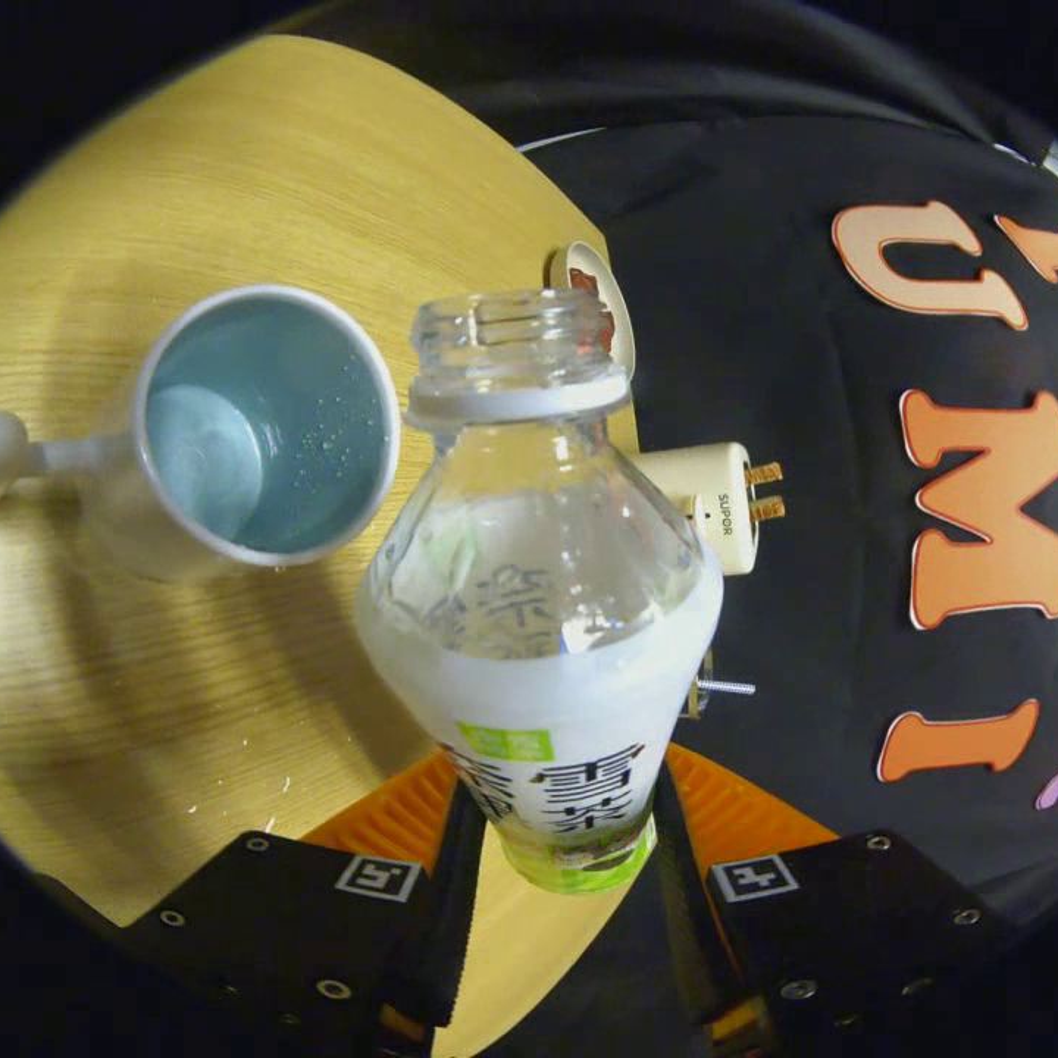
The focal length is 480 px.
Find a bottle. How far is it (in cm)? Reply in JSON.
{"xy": [542, 578], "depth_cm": 6.9}
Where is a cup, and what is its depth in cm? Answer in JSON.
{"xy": [237, 468], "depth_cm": 16.3}
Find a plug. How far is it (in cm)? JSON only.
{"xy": [707, 475], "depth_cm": 38.1}
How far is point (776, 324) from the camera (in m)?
0.573
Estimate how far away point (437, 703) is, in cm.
7.0
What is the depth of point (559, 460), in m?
0.071
